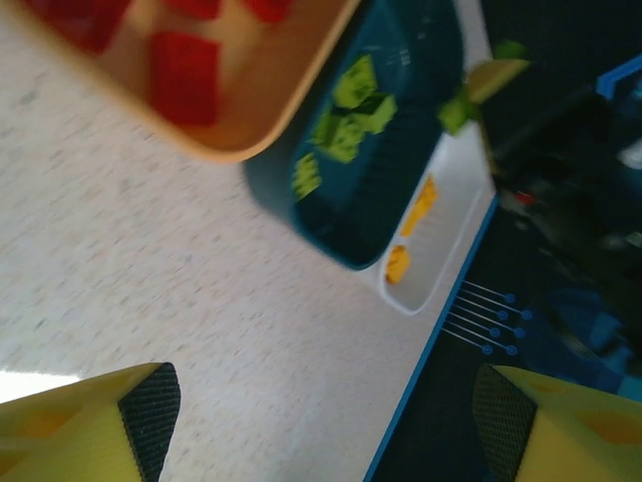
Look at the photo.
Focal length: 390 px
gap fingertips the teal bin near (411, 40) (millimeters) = 380
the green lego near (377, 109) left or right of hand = right
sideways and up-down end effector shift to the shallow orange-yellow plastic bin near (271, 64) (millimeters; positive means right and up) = [-37, 60]
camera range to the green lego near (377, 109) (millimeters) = 349
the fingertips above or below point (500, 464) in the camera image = above
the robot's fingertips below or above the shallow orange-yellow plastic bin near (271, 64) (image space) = below
